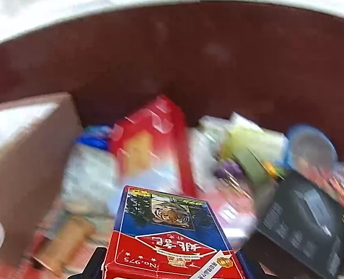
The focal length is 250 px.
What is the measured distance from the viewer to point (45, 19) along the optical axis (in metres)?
0.346

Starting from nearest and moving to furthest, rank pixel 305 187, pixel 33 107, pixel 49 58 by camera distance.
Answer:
pixel 305 187 → pixel 49 58 → pixel 33 107

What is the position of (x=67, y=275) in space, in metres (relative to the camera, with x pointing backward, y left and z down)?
(-0.243, 0.126, 0.155)

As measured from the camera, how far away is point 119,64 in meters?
0.348

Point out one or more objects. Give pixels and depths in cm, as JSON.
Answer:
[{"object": "black box", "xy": [305, 231], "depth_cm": 19.7}]

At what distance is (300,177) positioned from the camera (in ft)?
0.799

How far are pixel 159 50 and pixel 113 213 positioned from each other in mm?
221

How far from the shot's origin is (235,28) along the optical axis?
28.7 centimetres

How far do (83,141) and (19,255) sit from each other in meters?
0.199

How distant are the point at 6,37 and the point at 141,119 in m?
0.327

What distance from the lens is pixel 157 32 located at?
31.3 cm

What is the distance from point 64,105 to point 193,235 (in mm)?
331

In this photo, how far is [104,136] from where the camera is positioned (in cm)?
38.1

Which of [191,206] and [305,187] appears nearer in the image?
[191,206]

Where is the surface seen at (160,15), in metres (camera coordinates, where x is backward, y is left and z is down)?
(-0.300, 0.015, -0.166)

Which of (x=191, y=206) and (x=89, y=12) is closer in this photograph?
(x=191, y=206)

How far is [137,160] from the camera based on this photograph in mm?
293

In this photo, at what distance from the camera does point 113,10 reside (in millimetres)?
307
